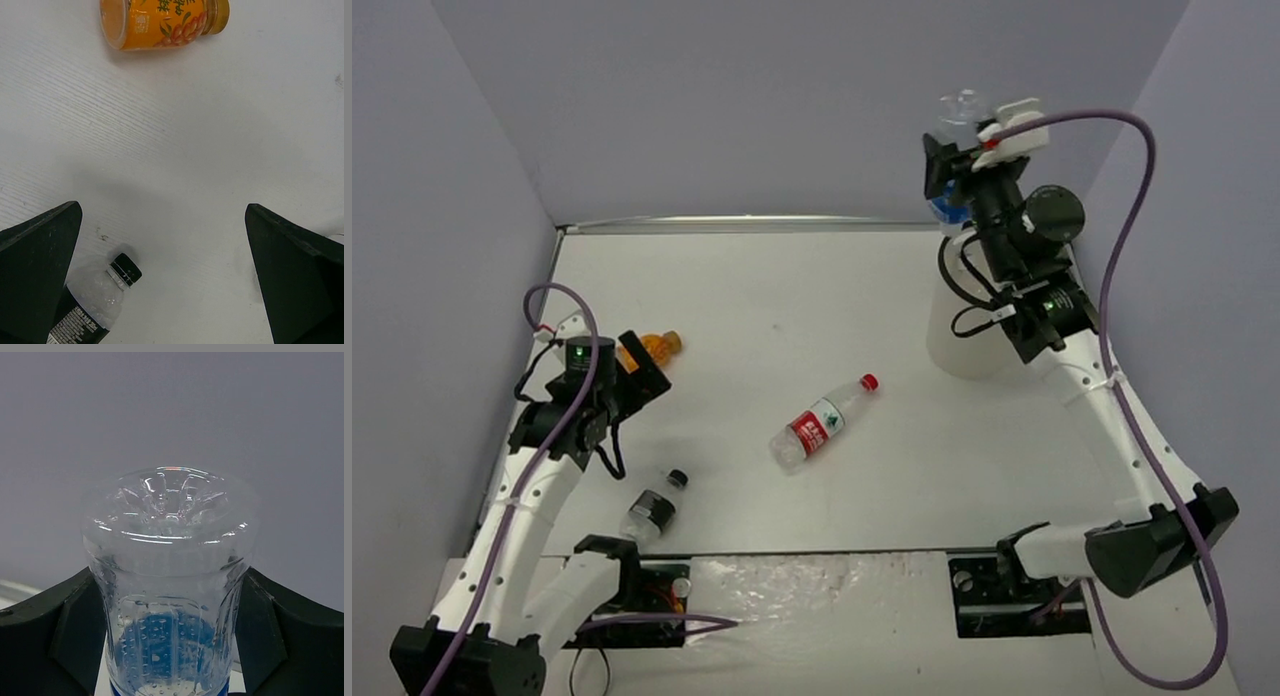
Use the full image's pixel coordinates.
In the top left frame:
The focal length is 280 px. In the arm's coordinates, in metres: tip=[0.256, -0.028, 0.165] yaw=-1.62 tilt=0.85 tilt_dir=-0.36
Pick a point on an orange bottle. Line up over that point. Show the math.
Orange bottle: pixel (162, 20)
Where the gripper would land: (120, 181)
Gap right in the picture ≈ 0.025 m
Gap up in the picture ≈ 0.137 m
Picture right, in the arm's axes = (cos(yaw), sin(yaw)) = (cos(-1.62), sin(-1.62)) = (-0.049, -0.999)
Picture up, in the arm's axes = (-sin(yaw), cos(yaw)) = (0.999, -0.049)
Move = gap right · picture right + gap up · picture up = 0.025 · (-0.049, -0.999) + 0.137 · (0.999, -0.049) = (0.136, -0.032) m
Goal = tip + move = (0.256, -0.028) + (0.136, -0.032) = (0.392, -0.060) m
Distance to move = √(0.136² + (-0.032)²) = 0.140 m
Lined up before moving (within 0.02 m)? 0.140 ≥ 0.02, so no
